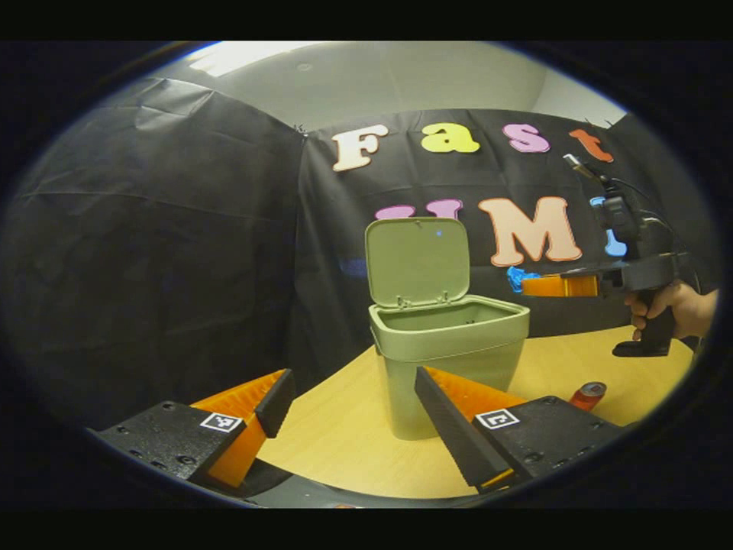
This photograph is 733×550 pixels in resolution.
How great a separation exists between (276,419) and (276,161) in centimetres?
105.6

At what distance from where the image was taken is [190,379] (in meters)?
0.43

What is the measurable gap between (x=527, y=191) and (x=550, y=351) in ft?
2.03

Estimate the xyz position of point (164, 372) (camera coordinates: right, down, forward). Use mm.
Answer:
(-474, 262, 372)

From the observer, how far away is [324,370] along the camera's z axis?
977mm

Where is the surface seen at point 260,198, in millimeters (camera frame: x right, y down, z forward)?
(-377, -312, 767)

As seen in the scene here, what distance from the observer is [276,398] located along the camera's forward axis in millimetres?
107

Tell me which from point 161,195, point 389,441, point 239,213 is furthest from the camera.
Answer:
point 239,213

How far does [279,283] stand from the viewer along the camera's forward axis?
32.57 inches

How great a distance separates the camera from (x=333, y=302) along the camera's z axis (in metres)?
1.00

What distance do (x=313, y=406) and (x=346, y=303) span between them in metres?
0.58

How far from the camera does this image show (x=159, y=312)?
39.5 cm

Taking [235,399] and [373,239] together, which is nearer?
[235,399]

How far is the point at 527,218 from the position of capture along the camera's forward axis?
666 mm

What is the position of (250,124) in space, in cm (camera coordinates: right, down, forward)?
(-46.3, -70.6, 71.6)

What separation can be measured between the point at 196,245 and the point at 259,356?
43.2 centimetres

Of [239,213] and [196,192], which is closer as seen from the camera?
[196,192]

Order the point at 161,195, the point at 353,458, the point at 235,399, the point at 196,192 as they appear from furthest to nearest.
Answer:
the point at 196,192 → the point at 161,195 → the point at 353,458 → the point at 235,399

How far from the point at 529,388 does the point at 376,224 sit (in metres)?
0.56

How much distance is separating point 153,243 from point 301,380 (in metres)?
0.78

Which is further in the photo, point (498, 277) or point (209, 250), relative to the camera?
point (498, 277)

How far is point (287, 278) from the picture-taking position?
2.886ft

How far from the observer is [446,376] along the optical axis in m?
0.12
